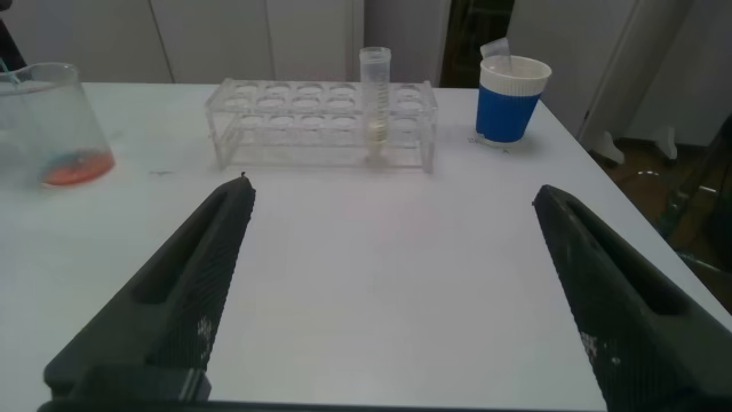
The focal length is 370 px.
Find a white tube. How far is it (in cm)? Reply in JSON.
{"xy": [375, 97], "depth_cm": 37.7}
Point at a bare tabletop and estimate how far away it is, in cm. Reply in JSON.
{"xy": [389, 229], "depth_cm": 34.2}
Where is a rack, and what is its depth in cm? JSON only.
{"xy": [320, 120], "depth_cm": 39.6}
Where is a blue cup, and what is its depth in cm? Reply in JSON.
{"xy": [511, 102], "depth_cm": 41.5}
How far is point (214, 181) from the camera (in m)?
0.398
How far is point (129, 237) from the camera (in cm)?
33.1
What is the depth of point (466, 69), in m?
2.634
